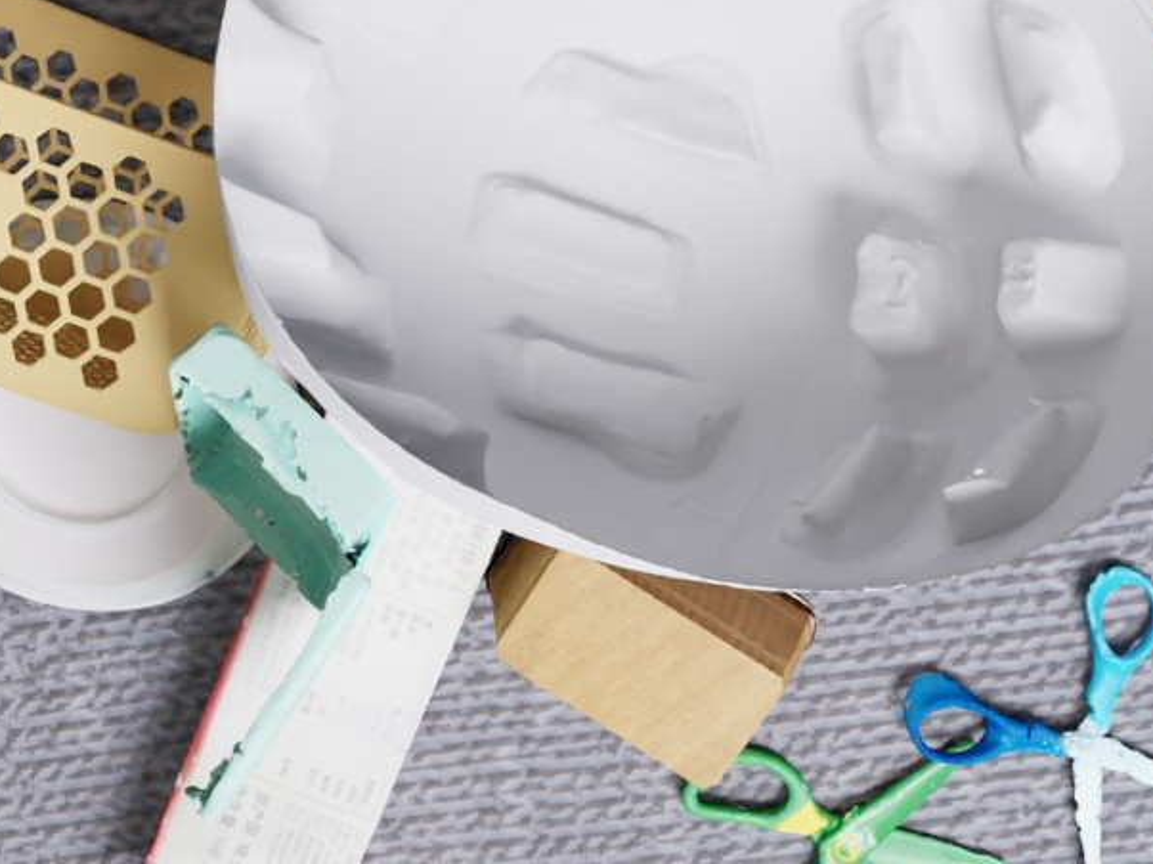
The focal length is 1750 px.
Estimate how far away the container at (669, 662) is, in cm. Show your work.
Opposite edges: (506, 539), (772, 709)
True span ≈ 11.0 cm
Apparent span = √((772 − 506)² + (709 − 539)²) = 316 px
Depth = focal length × true span ÷ apparent span = 1750 × 11.0 ÷ 316 = 60.9 cm
